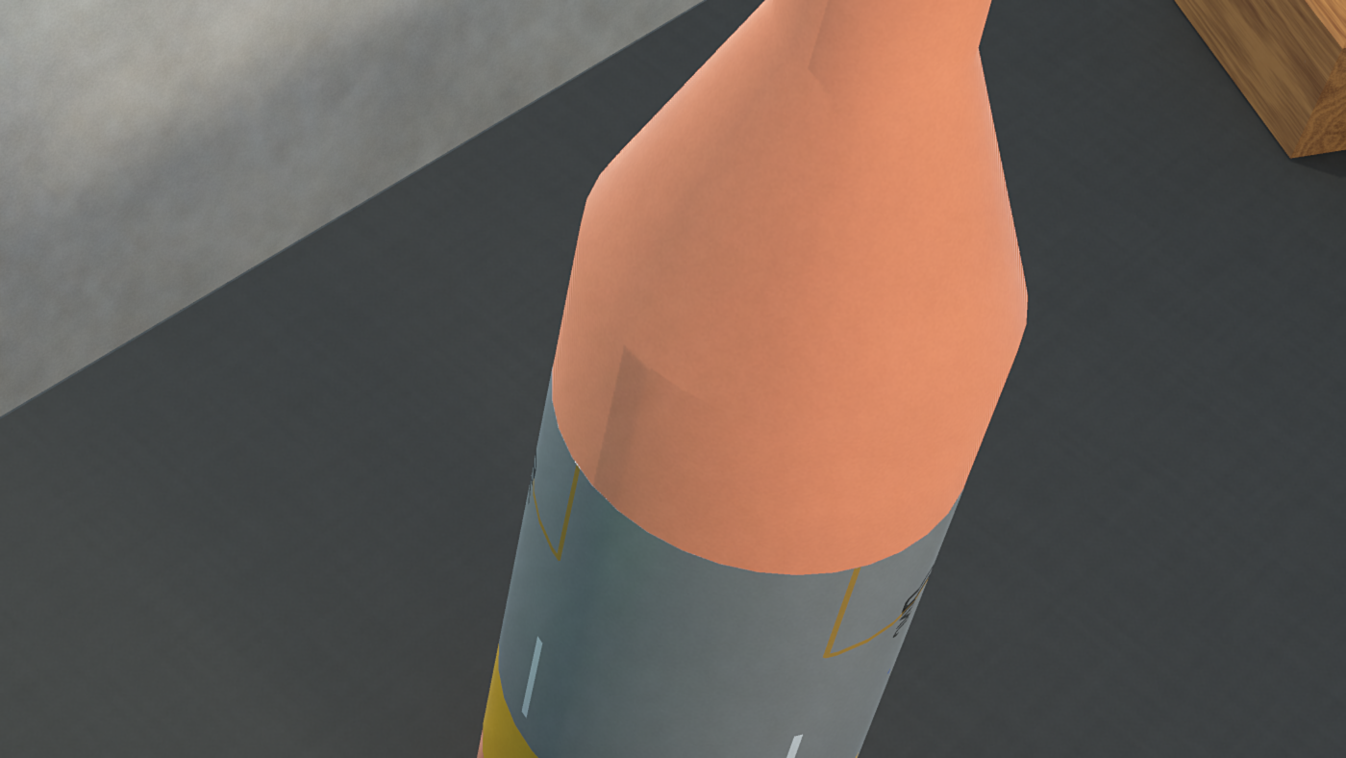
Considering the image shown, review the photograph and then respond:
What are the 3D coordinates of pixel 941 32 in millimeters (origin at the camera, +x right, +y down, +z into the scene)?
(39, -50, 361)

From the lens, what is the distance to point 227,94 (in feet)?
2.972

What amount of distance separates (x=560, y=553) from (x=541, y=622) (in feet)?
0.072

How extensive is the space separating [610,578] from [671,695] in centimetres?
2.7

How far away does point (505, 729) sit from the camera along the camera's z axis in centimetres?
49.3

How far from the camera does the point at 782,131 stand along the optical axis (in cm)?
37.4

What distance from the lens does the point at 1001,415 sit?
0.659 metres

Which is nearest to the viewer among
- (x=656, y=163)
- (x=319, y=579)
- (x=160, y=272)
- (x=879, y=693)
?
(x=656, y=163)

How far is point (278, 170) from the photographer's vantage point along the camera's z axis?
96.2cm

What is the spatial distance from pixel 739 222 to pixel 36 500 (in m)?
0.267

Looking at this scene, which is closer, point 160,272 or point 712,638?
point 712,638

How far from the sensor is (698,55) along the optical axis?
0.737m

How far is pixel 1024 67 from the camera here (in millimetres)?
758

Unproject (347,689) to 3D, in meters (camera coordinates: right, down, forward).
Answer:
(-0.074, 0.070, 0.567)

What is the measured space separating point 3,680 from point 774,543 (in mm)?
222

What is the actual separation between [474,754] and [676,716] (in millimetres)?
124

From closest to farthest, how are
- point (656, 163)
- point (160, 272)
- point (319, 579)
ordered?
point (656, 163)
point (319, 579)
point (160, 272)

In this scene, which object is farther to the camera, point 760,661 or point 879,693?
point 879,693

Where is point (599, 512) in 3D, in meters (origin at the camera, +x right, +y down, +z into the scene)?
(-0.013, 0.023, 0.425)

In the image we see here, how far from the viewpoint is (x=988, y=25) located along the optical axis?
0.769 metres

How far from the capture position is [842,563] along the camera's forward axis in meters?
0.418

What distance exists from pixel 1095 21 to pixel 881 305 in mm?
421

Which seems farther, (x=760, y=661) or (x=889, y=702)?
(x=889, y=702)
